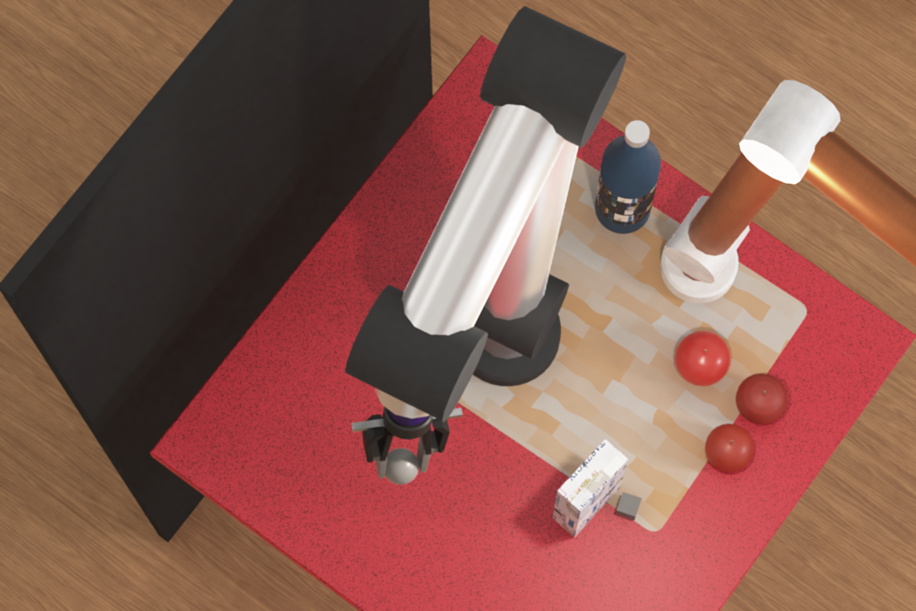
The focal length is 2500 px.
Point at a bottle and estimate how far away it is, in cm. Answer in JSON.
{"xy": [627, 180], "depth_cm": 317.7}
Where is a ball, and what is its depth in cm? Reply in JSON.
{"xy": [401, 466], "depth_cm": 288.9}
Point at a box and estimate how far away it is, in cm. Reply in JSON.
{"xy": [590, 488], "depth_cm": 309.3}
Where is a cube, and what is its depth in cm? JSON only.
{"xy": [628, 506], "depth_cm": 324.2}
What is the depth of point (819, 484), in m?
4.232
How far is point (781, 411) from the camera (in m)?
3.256
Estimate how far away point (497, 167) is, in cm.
259.5
